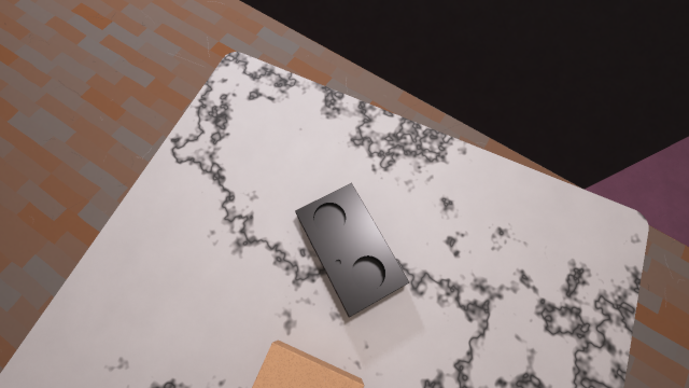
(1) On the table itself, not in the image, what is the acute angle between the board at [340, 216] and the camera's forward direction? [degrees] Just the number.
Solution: 32
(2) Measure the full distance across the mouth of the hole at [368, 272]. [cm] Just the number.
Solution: 2.8
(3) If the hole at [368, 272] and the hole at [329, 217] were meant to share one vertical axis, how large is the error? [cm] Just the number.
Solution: 5.6
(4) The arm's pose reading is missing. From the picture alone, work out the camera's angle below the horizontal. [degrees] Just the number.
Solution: 71
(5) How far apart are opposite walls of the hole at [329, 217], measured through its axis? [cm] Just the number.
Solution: 2.8
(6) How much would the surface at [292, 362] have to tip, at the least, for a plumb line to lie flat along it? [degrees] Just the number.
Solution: 90
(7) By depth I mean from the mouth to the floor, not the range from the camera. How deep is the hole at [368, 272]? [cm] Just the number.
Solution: 1.1
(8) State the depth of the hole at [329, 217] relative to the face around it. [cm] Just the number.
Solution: 0.7
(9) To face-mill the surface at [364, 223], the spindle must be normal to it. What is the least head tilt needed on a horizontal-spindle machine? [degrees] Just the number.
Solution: 90
